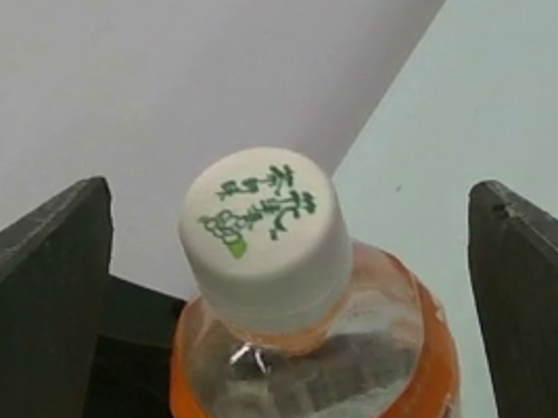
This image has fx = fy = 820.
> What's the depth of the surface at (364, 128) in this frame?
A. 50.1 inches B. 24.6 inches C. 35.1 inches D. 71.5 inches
C
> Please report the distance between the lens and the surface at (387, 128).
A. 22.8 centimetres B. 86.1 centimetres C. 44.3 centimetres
B
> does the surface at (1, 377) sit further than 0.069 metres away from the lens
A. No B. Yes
B
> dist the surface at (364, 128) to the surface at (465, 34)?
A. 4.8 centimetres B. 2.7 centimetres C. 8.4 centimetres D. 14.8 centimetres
D
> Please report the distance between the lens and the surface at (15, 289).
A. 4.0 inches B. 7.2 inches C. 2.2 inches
A
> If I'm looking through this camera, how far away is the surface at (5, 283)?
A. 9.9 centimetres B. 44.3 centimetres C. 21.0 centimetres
A
